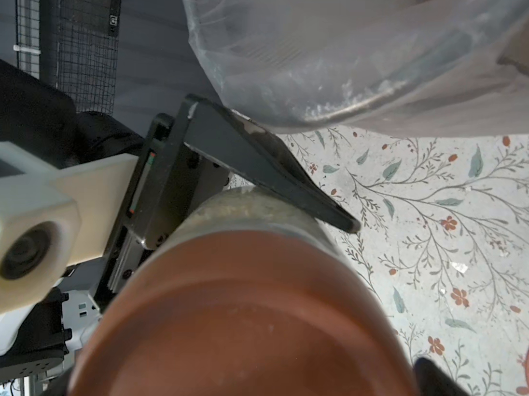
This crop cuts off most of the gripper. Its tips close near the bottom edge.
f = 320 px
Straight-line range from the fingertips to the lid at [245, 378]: 0.03 m.
